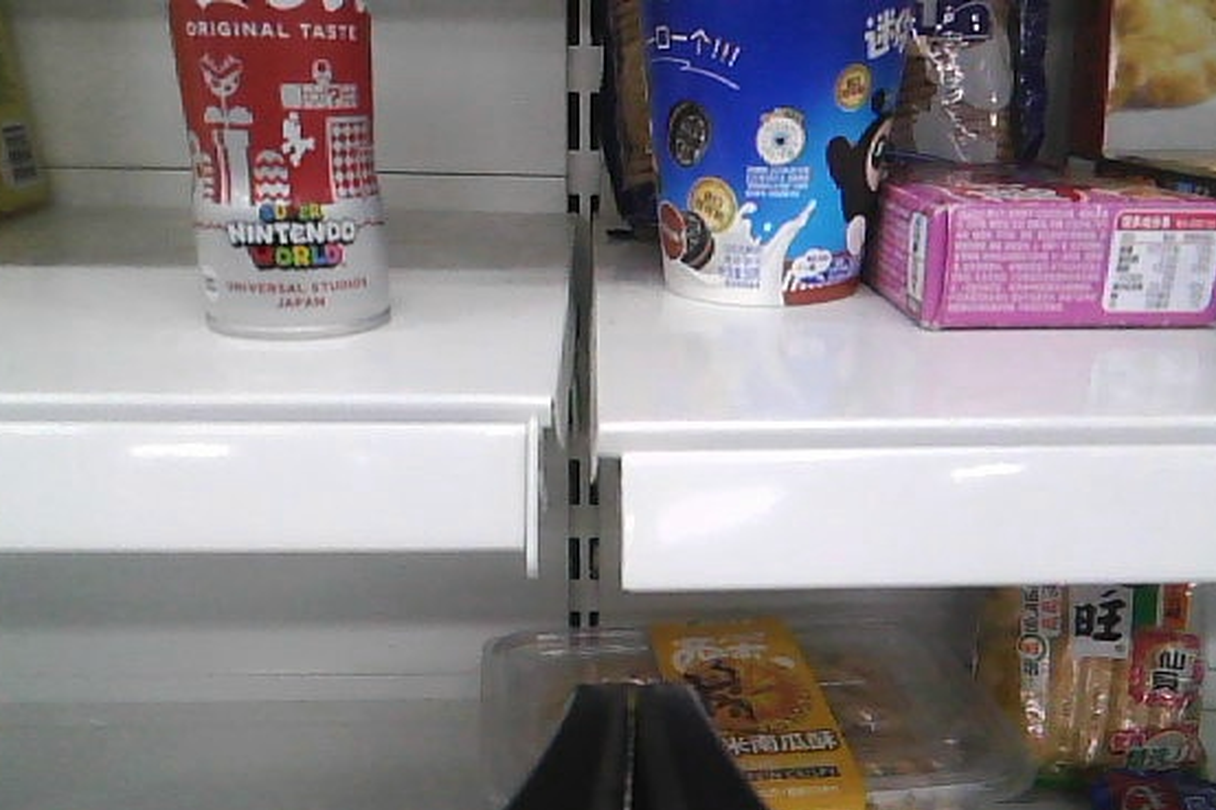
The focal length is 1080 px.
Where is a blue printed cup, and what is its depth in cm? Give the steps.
Position in the image: (773, 93)
Edge pixels: (655, 152), (883, 152)
Size in the image = 883 - 655 = 228 px
Physical size ≈ 7.2 cm
Distance = focal length * physical size / size in the image = 1080 * 7.2 / 228 = 34.1 cm
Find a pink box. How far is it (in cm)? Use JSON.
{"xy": [977, 246], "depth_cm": 30.4}
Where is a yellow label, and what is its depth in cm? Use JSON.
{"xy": [749, 670], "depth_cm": 53.0}
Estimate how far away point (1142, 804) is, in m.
0.541
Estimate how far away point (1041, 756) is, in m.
0.588
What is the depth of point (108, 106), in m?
0.548
